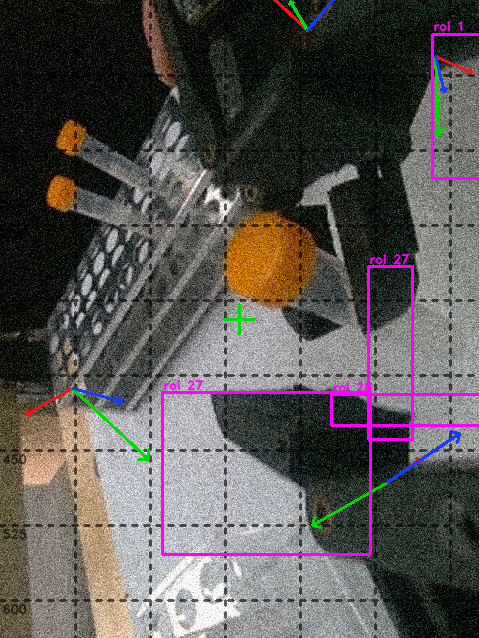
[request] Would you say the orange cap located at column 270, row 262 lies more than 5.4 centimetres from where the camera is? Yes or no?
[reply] Yes
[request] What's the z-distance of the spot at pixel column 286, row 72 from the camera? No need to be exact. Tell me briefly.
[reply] 7 centimetres, roughly.
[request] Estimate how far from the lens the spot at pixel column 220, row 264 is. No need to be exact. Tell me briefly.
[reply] 32 centimetres or so.
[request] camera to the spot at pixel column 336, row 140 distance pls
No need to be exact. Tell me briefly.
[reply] Around 8 centimetres.
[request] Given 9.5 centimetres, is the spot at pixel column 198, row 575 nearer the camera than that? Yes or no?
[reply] No
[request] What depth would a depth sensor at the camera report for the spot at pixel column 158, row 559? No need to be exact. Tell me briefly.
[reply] About 33 centimetres from the camera.
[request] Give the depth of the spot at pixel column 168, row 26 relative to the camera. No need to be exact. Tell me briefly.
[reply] 14 centimetres.
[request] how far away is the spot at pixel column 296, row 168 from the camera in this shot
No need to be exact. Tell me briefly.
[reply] Roughly 9 centimetres from the viewpoint.
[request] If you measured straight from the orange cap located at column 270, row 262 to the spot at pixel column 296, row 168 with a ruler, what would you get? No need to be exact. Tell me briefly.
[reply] 2 centimetres or so.
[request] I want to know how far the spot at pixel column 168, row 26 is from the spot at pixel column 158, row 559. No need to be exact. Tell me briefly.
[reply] Just about 34 centimetres.
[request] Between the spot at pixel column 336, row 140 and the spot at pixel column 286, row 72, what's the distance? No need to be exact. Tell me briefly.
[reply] Around 2 centimetres.
